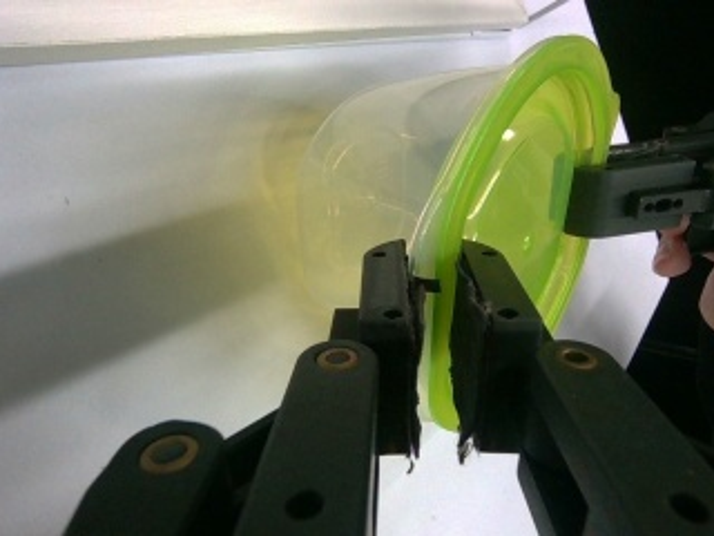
how far apart the surface at <179, 103> and the surface at <150, 331> about 6.6 cm
Where in the image do you see a lime lid, and how far from the camera (in cm)? <518, 211>, 14.5 cm
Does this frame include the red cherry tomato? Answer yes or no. no
Does the surface at <271, 184> appear deeper in the image than the surface at <496, 260>? Answer yes or no. yes
